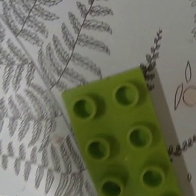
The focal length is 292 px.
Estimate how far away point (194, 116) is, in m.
0.12
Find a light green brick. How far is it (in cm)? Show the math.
Position in the image: (126, 152)
Edges: (87, 169), (165, 143)
Size in the image = √((165 − 87)² + (169 − 143)²) = 82 px
Actual size ≈ 3.2 cm
Depth = focal length × actual size / size in the image = 292 × 3.2 / 82 = 11.4 cm
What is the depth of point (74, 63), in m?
0.12
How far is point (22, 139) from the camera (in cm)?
12.3
